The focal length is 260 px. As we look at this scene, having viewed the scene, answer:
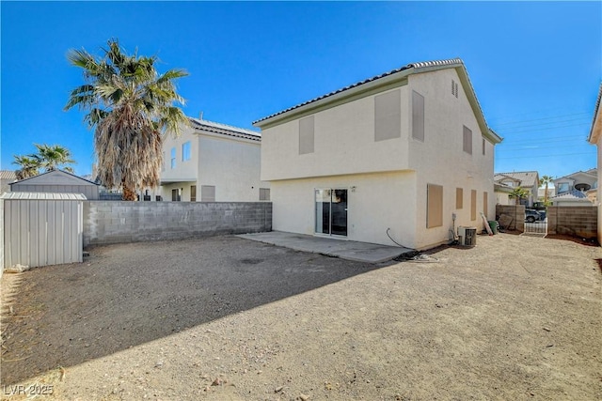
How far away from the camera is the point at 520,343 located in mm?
3238

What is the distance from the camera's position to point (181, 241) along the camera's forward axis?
1111 cm

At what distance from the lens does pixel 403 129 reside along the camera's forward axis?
29.1 feet

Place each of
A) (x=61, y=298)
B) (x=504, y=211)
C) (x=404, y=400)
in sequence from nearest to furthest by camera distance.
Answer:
(x=404, y=400), (x=61, y=298), (x=504, y=211)

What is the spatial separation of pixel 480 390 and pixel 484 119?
54.0 feet

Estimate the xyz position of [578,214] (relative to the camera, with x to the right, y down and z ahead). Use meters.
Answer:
(13.96, 0.71, 13.23)

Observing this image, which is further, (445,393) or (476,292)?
(476,292)

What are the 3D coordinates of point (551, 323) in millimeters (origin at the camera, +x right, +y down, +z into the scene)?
(3606, 1773, 3789)

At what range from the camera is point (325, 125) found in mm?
11289

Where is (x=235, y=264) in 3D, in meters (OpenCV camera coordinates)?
(-1.81, 1.77, 7.29)

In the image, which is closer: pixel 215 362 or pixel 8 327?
pixel 215 362

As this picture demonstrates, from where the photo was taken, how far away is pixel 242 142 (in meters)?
18.3

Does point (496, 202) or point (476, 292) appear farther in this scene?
point (496, 202)

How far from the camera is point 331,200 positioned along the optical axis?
38.9 ft

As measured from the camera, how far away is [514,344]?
10.5ft

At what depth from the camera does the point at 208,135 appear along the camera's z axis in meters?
16.8

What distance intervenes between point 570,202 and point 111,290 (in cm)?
2287

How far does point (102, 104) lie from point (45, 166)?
16565mm

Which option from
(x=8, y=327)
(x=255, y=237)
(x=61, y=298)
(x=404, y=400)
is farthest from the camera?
(x=255, y=237)

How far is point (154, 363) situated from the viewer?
275cm

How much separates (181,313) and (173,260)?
404 cm

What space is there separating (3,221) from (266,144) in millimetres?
10232

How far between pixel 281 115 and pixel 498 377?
12.3 meters
